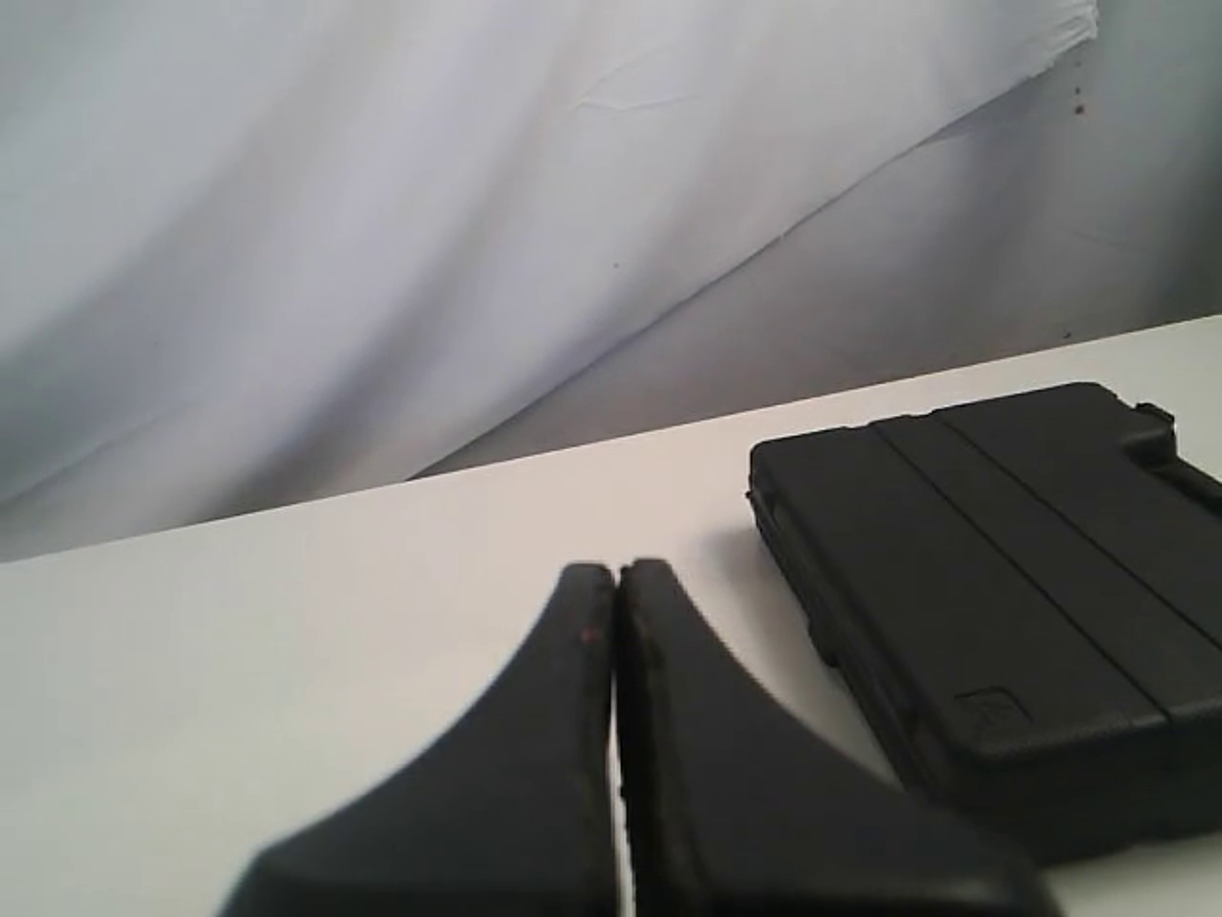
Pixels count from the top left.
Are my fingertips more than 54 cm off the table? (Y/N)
N.

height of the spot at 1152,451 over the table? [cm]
5

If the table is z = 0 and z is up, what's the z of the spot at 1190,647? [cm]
5

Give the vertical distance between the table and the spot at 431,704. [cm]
0

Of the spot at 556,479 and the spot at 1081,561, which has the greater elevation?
spot at 1081,561

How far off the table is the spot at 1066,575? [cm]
5

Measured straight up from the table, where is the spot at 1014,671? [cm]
5

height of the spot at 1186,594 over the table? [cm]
5

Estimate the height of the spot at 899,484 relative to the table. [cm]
5

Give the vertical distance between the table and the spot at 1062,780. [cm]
4

